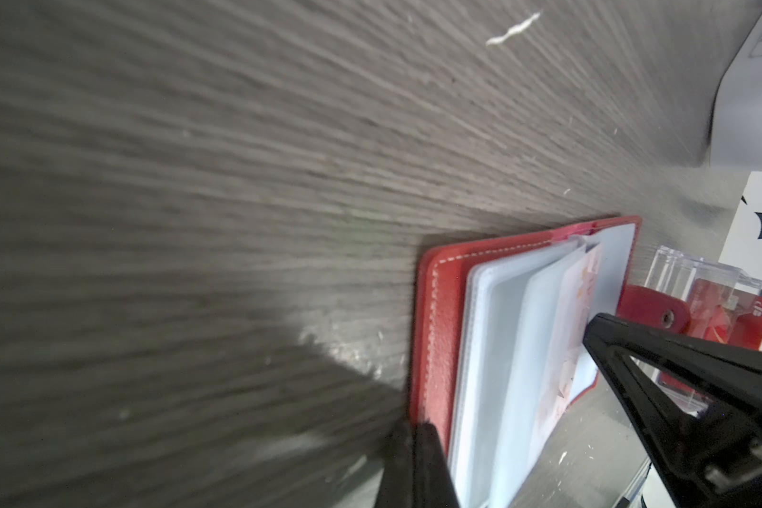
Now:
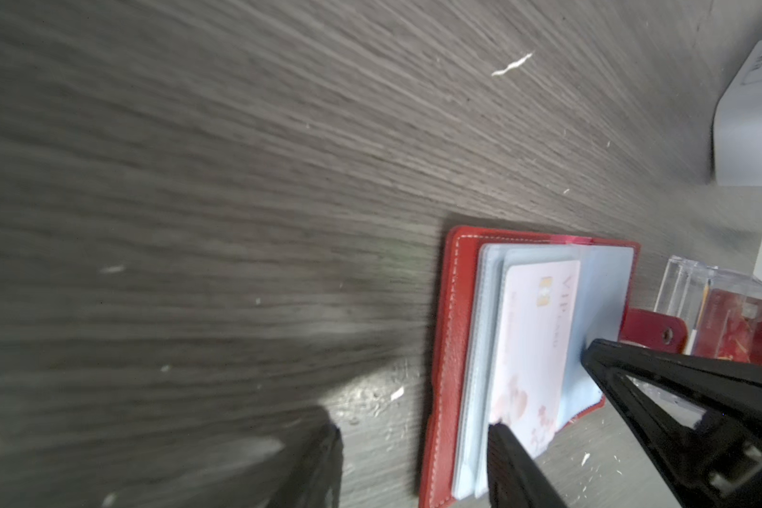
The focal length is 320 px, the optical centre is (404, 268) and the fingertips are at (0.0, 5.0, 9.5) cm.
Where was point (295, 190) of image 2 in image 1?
[176, 239]
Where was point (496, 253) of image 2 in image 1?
[490, 278]
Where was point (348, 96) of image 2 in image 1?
[260, 79]
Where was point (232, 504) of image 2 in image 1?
out of view
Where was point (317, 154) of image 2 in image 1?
[209, 178]
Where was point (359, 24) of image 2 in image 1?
out of view
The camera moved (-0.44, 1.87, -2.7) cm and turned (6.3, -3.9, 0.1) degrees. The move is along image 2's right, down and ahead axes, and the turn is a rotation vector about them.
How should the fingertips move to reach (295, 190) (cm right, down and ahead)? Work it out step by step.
Same point in image 1: (176, 239)
Lens distortion: small
Without the rotation = (176, 239) rotated by (-6.3, 3.9, -0.1) degrees = (208, 275)
Disparity in x = 208 − 295 = -87 px
Pixels from centre = 208 − 404 = -196 px
Depth = (focal length × move right − pixels from centre × move ahead) / disparity = (320 × (-0.44) − (-196) × (-2.7)) / (-87) = (-140.8 − 529.2) / (-87) = -670 / (-87) = 7.7 cm
Right of the camera = (x − centre x) × depth / focal length = (295 − 404) × 7.7 / 320 = -2.6 cm
Down from the camera = (y − centre y) × depth / focal length = (190 − 268) × 7.7 / 320 = -1.9 cm
Offset = (right, down, depth) − fingertips = (-2.6, -1.9, 7.7) − (0.0, 5.0, 9.5) = (-2.6, -6.9, -1.8) cm
Between the fingers? no
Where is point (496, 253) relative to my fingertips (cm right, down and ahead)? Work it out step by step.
Same point in image 1: (490, 278)
Lens distortion: small
Without the rotation = (490, 278) rotated by (-6.3, 3.9, -0.1) degrees = (515, 314)
Disparity in y = 314 − 253 = 61 px
Pixels from centre = 314 − 268 = 46 px
Depth = (focal length × move down − pixels from centre × move ahead) / disparity = (320 × 1.87 − 46 × (-2.7)) / 61 = (598.4 − (-124.2)) / 61 = 722.6 / 61 = 11.8 cm
Right of the camera = (x − centre x) × depth / focal length = (496 − 404) × 11.8 / 320 = 3.4 cm
Down from the camera = (y − centre y) × depth / focal length = (253 − 268) × 11.8 / 320 = -0.6 cm
Offset = (right, down, depth) − fingertips = (3.4, -0.6, 11.8) − (0.0, 5.0, 9.5) = (3.4, -5.6, 2.3) cm
Between the fingers? no
